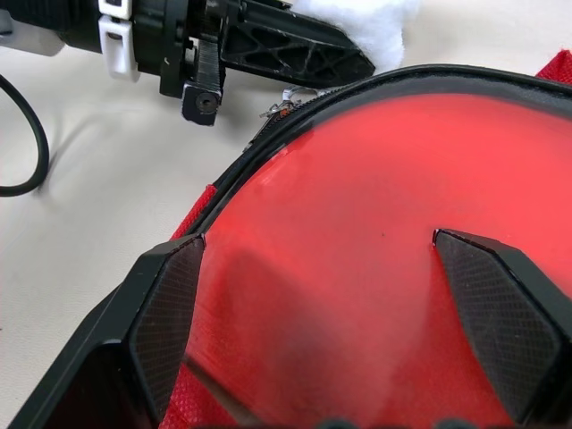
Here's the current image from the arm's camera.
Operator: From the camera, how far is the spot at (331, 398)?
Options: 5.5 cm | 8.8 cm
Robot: 8.8 cm
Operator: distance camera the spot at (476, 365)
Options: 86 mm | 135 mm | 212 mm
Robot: 86 mm
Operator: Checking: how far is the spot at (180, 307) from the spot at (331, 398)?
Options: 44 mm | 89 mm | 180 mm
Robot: 44 mm
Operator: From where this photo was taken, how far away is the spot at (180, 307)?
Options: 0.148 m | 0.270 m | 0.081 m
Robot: 0.081 m
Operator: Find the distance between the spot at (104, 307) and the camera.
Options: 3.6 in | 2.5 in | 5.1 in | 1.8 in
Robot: 2.5 in
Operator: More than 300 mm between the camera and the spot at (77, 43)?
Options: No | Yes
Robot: No
